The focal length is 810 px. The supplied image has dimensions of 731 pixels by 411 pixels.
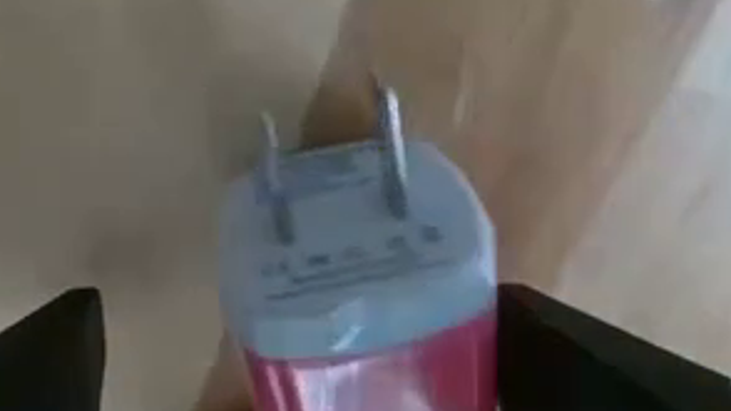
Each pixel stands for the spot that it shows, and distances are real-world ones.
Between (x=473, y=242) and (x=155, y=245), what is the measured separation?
45mm

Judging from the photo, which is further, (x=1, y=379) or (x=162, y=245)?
(x=162, y=245)

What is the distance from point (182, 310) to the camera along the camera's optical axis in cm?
11.5

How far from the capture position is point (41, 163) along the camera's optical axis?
9.8 centimetres

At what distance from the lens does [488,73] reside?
104mm

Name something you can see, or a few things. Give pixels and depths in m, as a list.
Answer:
- pink plug (364, 327): 0.086 m

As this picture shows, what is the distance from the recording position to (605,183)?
0.384ft

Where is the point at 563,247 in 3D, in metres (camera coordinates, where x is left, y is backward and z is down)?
(-0.028, -0.122, 0.006)

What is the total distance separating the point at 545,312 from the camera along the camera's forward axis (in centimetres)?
10.0

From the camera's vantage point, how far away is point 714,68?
0.363 ft

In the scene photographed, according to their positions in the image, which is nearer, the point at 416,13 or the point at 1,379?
the point at 1,379

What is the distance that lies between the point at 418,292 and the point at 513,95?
34 mm

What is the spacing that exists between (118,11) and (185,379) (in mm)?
59

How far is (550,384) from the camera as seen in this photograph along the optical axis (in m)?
0.095

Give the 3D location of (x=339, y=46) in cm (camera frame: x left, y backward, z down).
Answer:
(0.3, -9.8, -1.9)

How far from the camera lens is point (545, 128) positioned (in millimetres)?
110
